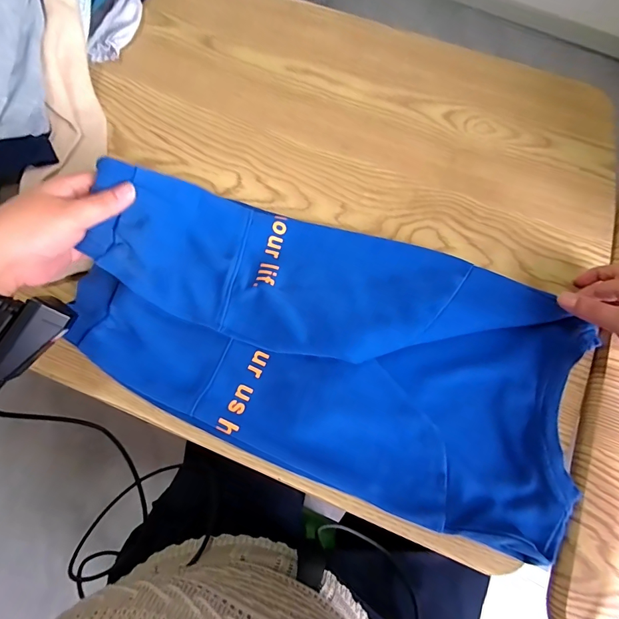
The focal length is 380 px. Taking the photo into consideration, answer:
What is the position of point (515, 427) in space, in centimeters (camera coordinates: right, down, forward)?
(19.1, 10.9, 35.3)

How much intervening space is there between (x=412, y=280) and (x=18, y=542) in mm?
1197

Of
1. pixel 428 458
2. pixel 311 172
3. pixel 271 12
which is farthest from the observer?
pixel 271 12

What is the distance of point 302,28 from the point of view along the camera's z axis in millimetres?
536

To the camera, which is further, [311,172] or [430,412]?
[311,172]

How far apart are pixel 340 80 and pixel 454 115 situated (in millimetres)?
155

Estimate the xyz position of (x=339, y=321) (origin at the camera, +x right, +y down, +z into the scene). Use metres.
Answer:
(0.029, 0.012, 0.368)

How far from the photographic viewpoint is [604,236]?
0.43m

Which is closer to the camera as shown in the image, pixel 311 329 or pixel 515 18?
pixel 311 329

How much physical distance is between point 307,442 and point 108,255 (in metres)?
0.24

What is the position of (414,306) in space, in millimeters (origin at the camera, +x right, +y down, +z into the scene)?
(103, -3, 373)

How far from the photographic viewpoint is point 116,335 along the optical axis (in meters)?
0.36

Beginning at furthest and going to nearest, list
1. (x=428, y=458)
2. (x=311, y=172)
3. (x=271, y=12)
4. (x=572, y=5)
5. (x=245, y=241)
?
1. (x=572, y=5)
2. (x=271, y=12)
3. (x=311, y=172)
4. (x=245, y=241)
5. (x=428, y=458)

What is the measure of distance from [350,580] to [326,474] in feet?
0.81

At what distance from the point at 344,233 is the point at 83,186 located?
0.24 meters

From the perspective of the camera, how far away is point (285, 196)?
1.454ft

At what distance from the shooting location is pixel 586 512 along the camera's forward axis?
32.9cm

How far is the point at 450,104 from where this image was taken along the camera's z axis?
486 millimetres

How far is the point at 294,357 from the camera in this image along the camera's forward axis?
359mm

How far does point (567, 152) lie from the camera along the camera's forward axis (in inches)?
17.90

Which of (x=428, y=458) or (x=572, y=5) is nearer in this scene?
(x=428, y=458)

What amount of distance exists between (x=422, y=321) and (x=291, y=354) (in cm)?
12.9

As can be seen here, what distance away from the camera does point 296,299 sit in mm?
373
